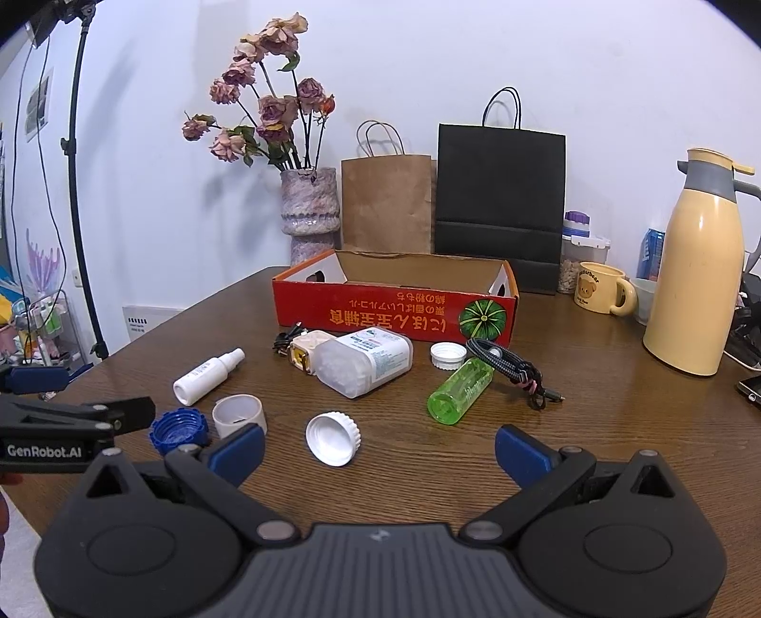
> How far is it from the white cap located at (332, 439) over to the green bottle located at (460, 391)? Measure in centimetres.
11.7
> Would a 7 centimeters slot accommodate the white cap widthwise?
yes
